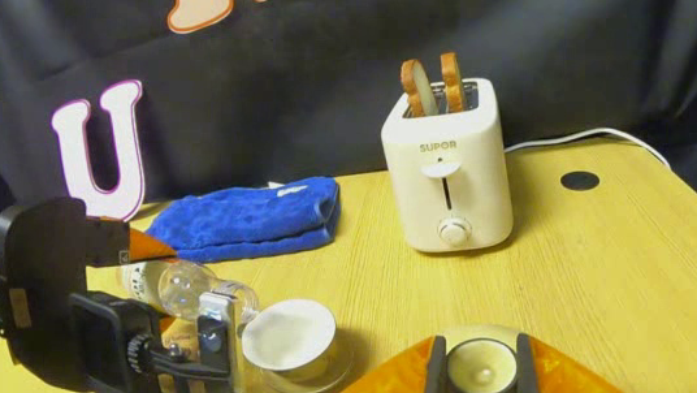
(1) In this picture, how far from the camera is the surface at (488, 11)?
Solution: 53.5 centimeters
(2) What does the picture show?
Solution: A light wooden table holds a white toaster with bread sticking out, a folded blue towel, a white bowl and clear plastic bottles, with robot gripper parts in the foreground and a dark cloth behind.
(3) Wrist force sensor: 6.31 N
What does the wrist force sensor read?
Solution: 6.31 N
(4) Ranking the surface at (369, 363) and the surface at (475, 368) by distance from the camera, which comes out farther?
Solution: The surface at (369, 363)
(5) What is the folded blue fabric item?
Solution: A towel or cloth
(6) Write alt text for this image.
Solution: A robot's view of a tabletop with a toaster, a blue towel and a white bowl.
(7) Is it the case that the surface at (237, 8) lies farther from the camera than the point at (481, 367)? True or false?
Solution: True
